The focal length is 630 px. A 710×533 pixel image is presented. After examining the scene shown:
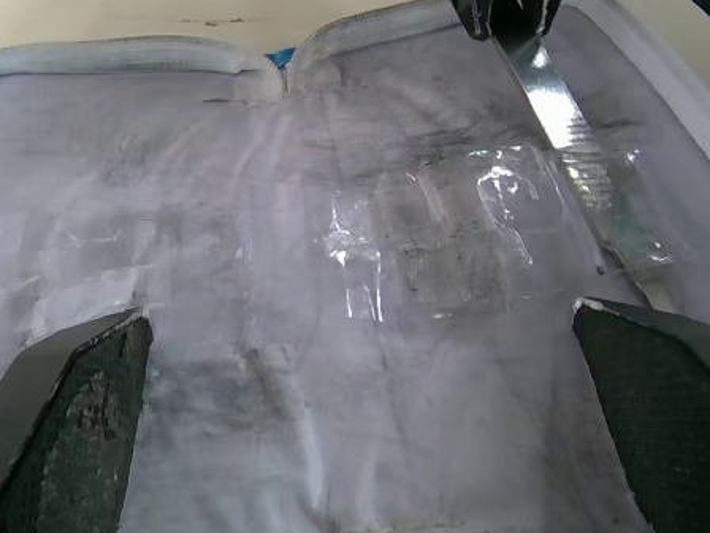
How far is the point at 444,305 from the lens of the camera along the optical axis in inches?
4.30

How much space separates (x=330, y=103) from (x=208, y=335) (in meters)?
0.071

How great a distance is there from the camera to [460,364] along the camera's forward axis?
0.102 m

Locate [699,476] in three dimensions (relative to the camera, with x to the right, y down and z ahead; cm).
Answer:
(3.8, 2.3, 7.1)

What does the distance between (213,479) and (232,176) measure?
0.065 metres

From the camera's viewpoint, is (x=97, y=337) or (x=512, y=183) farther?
(x=512, y=183)

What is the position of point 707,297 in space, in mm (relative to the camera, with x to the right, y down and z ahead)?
(59, 5, 109)

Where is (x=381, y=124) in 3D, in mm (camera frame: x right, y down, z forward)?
(6, -32, 143)

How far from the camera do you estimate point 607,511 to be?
0.086 metres

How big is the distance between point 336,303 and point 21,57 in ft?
0.362

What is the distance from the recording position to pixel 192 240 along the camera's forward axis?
117 millimetres

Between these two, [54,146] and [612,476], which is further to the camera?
[54,146]

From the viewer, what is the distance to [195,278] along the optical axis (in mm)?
112

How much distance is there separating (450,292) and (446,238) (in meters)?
0.013

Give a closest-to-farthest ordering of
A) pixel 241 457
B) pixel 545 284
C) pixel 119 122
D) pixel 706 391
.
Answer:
pixel 706 391, pixel 241 457, pixel 545 284, pixel 119 122

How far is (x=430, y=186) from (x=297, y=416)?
2.24 inches

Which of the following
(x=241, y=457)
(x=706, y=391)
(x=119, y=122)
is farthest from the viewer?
(x=119, y=122)

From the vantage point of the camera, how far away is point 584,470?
3.55 inches

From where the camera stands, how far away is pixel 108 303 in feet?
0.353

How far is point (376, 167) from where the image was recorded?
0.133 m

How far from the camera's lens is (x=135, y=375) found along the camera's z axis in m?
0.092

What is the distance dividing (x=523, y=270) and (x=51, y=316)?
0.084 metres

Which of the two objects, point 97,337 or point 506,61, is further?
point 506,61
